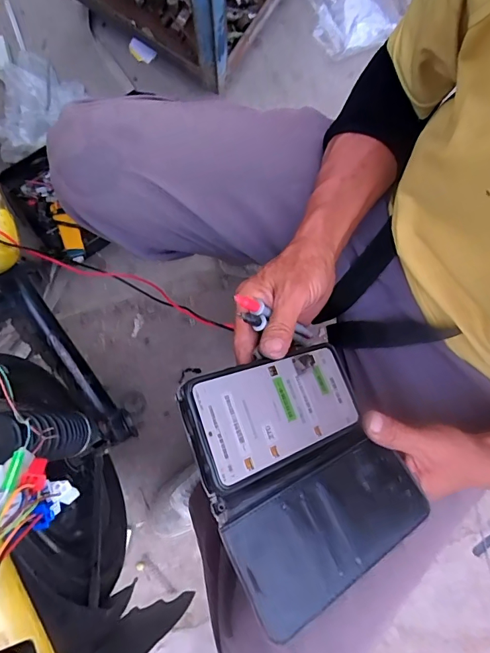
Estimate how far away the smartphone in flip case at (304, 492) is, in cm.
31.6
